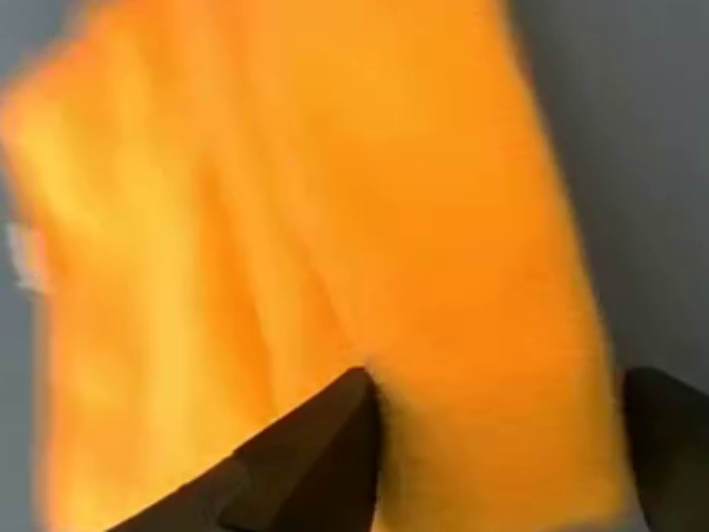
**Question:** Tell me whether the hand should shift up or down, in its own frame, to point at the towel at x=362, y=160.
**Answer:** up

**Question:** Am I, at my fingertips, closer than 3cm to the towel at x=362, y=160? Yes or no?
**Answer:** no

